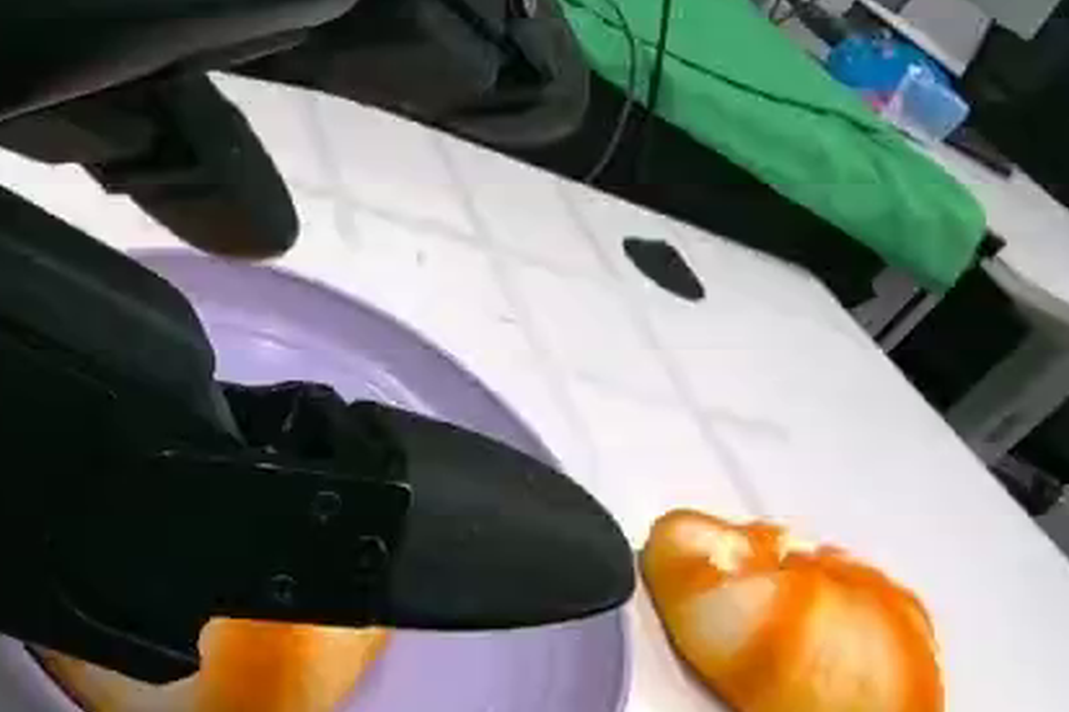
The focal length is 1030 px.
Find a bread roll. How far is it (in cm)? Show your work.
Location: (267, 682)
Edges: (63, 686), (353, 686)
Size in the image = 353 - 63 = 290 px
Physical size ≈ 6.4 cm
Distance from the camera = focal length · physical size / size in the image = 1030 · 6.4 / 290 = 22.7 cm
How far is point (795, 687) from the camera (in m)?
0.313
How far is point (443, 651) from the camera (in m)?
0.286
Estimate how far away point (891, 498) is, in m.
0.511
